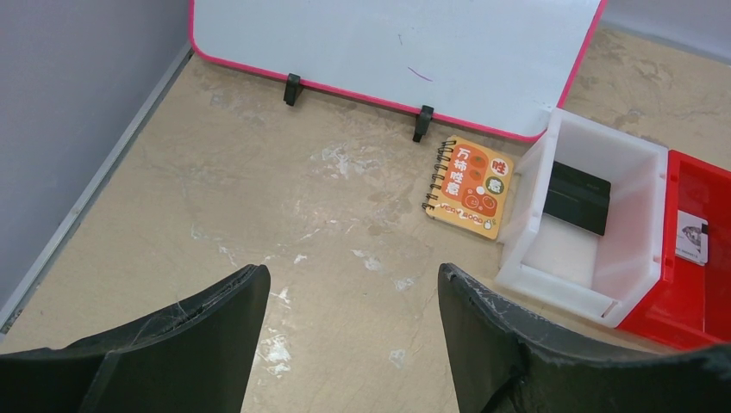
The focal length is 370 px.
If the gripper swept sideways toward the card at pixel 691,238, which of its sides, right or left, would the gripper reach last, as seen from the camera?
right
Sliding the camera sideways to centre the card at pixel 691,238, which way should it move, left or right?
right
